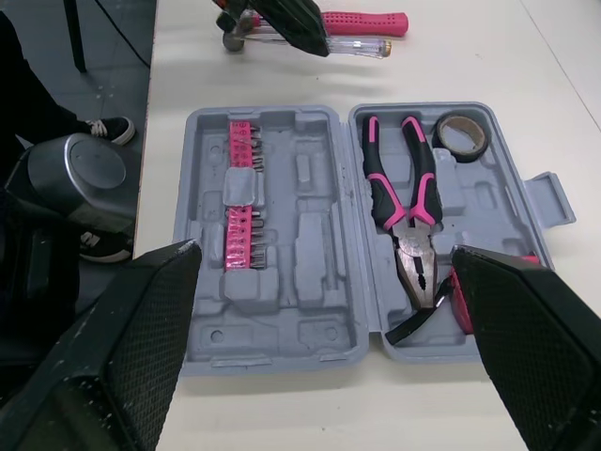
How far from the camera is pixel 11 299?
0.901ft

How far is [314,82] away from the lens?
1.068ft

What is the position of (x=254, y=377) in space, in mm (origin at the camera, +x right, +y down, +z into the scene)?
(-27, 85, 211)

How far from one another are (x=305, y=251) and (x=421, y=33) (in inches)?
10.88

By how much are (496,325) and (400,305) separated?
15.0 centimetres

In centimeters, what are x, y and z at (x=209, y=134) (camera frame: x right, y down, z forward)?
(-7.0, -7.2, 27.8)

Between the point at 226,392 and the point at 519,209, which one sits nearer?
the point at 226,392

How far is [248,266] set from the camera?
232 millimetres

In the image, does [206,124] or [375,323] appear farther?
[206,124]

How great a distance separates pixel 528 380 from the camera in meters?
0.069

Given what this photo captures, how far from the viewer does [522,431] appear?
0.072 m

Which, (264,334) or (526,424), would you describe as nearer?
(526,424)

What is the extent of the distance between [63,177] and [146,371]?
0.331 metres

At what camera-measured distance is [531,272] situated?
72mm

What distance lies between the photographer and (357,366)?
22.0 centimetres

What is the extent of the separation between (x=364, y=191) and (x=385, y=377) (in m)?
0.123

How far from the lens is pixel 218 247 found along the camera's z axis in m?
0.238
